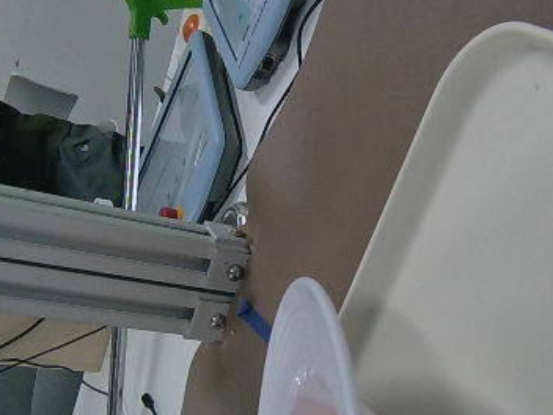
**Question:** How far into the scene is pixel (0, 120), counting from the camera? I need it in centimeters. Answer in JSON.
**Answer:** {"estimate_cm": 136.1}

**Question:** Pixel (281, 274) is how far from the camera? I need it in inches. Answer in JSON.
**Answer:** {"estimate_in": 15.2}

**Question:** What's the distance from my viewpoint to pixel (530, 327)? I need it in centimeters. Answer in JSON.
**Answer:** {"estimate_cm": 22.4}

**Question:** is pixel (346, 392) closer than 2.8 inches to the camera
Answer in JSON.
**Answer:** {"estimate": false}

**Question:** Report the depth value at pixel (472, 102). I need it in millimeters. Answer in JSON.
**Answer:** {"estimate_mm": 271}

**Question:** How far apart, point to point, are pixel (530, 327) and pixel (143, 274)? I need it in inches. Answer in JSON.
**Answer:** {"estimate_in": 9.4}

